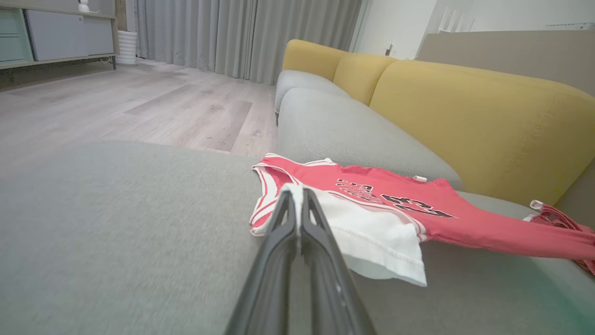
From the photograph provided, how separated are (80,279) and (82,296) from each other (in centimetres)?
1.7

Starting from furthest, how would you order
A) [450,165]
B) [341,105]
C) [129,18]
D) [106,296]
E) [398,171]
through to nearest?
[129,18]
[341,105]
[450,165]
[398,171]
[106,296]

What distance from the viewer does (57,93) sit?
1436 millimetres

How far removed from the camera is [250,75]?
11.249ft

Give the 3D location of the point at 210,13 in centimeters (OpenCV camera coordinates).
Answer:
(-118.3, -223.5, 302.6)

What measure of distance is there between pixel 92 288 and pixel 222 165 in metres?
0.239

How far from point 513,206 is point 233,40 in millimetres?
3636

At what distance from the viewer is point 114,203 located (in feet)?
0.836

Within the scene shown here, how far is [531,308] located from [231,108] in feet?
6.779

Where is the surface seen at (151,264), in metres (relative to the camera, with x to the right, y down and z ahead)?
(-0.132, 0.079, 0.200)

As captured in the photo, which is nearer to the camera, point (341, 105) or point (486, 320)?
point (486, 320)

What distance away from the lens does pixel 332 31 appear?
10.526 feet

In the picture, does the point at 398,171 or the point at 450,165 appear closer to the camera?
the point at 398,171

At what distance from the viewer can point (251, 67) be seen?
3.379 meters

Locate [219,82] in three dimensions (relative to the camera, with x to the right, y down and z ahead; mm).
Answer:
(-967, -1178, 2803)

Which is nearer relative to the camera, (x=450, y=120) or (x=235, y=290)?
(x=235, y=290)

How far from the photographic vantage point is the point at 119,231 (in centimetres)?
22.3

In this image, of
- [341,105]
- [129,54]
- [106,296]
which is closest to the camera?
[106,296]

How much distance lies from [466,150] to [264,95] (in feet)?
7.832

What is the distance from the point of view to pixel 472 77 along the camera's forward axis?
2.734ft

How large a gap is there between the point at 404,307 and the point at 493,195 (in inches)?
27.73

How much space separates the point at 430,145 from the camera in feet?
3.145

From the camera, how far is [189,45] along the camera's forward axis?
3192 millimetres
